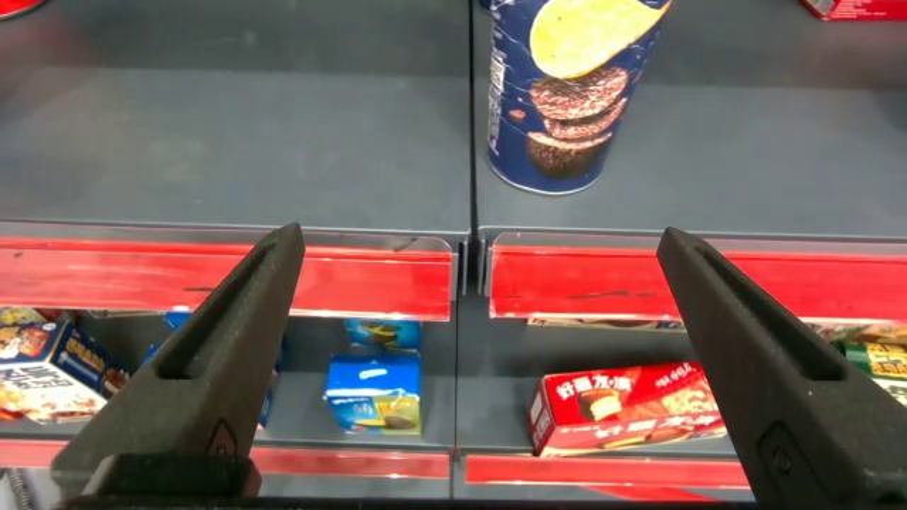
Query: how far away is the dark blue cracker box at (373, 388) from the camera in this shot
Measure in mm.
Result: It's roughly 475 mm from the lens.
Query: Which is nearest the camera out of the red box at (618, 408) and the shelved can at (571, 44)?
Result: The shelved can, it seems.
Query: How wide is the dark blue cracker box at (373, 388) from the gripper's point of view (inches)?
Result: Maybe 3.8 in.
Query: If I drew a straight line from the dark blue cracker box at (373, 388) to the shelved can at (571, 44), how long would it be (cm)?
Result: Straight line: 38.3 cm.
